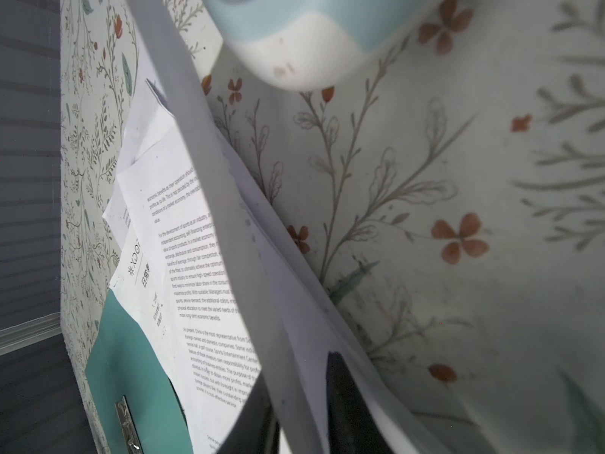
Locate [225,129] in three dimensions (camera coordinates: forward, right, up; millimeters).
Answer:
(134, -41, 48)

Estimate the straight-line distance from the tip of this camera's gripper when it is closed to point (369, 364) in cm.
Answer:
2.6

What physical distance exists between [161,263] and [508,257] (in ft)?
0.677

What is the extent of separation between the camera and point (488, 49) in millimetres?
62

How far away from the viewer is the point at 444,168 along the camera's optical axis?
73 millimetres

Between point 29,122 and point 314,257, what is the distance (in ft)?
1.764

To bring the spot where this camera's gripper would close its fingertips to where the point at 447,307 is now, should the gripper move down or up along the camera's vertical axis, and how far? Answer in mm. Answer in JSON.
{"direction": "up", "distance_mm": 25}

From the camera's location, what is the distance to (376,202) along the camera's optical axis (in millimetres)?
88

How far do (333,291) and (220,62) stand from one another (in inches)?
4.65

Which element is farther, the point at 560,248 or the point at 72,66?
the point at 72,66

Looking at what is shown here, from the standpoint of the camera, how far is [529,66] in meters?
0.058

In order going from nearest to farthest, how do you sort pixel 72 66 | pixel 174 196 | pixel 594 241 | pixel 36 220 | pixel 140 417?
pixel 594 241, pixel 174 196, pixel 72 66, pixel 140 417, pixel 36 220

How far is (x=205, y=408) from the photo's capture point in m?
0.189

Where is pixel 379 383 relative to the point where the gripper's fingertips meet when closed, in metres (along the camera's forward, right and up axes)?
(0.001, 0.029, -0.007)

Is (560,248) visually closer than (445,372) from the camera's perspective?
Yes

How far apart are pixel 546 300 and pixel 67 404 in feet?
3.458

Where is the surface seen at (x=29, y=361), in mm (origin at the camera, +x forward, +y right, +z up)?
(723, -761, -350)

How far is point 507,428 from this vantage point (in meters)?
0.074

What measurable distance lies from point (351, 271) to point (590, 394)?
0.218 feet

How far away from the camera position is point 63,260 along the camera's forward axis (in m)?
0.548

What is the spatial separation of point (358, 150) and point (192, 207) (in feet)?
0.359

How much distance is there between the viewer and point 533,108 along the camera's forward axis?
59mm

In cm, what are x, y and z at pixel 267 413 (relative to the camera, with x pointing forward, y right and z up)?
(6.6, -0.9, -4.5)

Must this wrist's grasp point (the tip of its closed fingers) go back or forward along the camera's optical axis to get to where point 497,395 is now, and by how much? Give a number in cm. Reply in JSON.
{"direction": "back", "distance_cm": 2.1}

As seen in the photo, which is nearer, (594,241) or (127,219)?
(594,241)

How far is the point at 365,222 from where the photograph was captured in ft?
0.300

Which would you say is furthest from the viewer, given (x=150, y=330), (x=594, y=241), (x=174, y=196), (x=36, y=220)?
(x=36, y=220)
